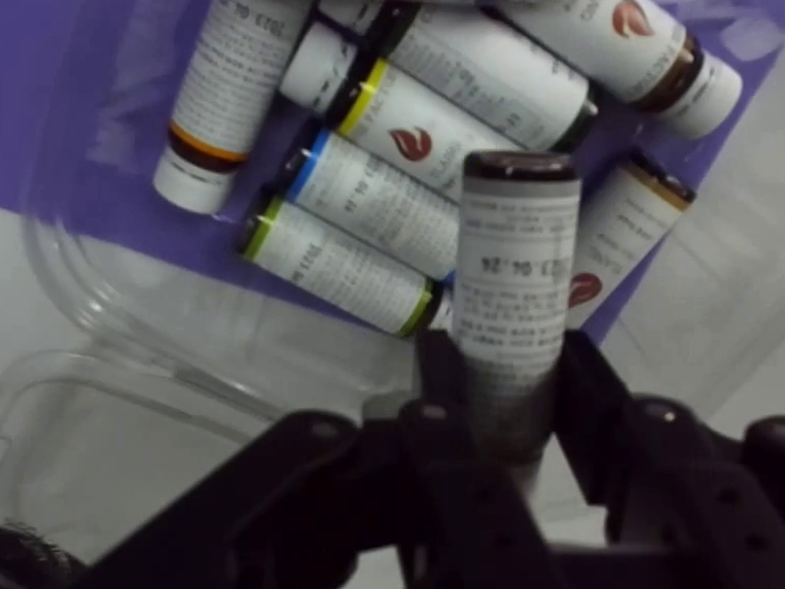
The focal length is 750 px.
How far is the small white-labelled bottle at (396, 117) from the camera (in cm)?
19.6
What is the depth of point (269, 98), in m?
0.203
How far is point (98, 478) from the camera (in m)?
0.292
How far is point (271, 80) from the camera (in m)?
0.199
